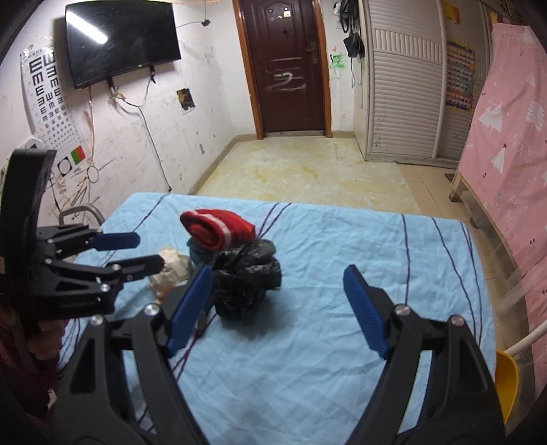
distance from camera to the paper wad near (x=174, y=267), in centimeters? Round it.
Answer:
Approximately 18 cm.
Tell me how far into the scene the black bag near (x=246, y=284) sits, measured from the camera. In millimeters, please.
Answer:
Close to 160 mm.
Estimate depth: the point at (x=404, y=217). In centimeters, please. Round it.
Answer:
The depth is 22 cm.
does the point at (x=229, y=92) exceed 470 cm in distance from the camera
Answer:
no
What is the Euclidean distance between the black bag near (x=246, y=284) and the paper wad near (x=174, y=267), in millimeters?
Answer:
The distance is about 77 mm.
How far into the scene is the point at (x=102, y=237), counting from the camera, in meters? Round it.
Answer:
It's roughly 0.16 m from the lens.
